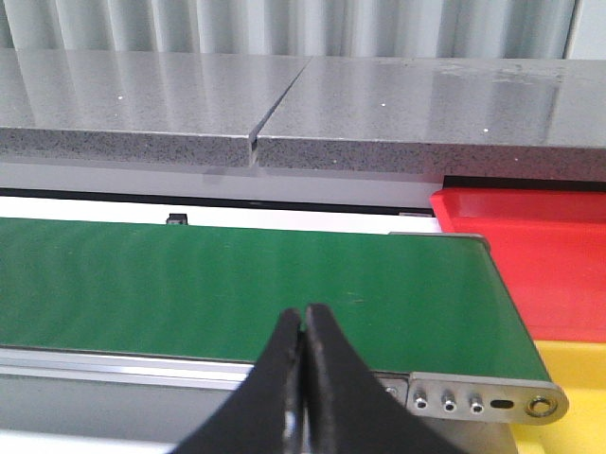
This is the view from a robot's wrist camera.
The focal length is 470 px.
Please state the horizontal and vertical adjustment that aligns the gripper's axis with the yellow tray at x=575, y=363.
right: 185 mm and down: 138 mm
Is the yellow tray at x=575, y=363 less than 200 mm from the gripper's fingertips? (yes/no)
no
